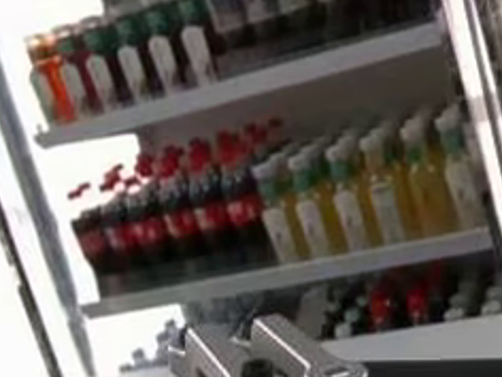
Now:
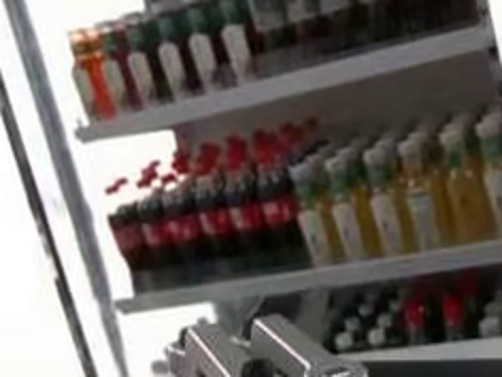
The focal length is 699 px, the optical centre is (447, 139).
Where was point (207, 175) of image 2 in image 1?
[170, 177]
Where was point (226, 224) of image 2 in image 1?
[191, 225]
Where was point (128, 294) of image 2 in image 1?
[94, 298]
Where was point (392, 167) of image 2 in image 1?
[354, 163]
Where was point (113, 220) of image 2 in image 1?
[77, 225]
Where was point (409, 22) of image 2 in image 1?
[367, 19]
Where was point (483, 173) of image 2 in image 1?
[444, 167]
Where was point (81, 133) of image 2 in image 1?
[42, 138]
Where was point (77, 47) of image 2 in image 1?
[35, 53]
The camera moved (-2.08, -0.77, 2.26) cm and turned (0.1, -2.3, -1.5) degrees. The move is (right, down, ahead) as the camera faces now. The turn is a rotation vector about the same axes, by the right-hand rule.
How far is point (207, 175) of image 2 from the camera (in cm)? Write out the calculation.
Match in image 1: (170, 177)
Lens distortion: small
With the camera's turn undone = (170, 177) rotated by (-0.1, 2.3, 1.5) degrees = (201, 171)
Parallax in x = 201 - 207 = -6 px, too small to triangulate
Estimated depth ~ 136.6 cm
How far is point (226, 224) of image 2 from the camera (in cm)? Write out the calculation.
Match in image 1: (191, 225)
Lens distortion: small
With the camera's turn undone = (191, 225) rotated by (-0.1, 2.3, 1.5) degrees = (220, 219)
Parallax in x = 220 - 226 = -6 px, too small to triangulate
Estimated depth ~ 134.1 cm
